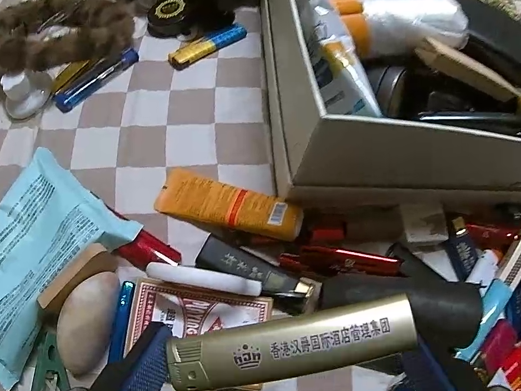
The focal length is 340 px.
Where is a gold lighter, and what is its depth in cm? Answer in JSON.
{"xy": [294, 344], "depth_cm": 9.9}
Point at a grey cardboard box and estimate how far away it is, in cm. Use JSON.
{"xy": [455, 152], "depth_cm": 17.4}
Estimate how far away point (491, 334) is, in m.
0.216
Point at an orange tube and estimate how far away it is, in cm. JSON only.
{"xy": [227, 205], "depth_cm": 22.3}
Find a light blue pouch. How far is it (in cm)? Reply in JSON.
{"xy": [27, 255], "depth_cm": 17.5}
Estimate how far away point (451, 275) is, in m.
0.254
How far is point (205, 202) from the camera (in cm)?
22.6
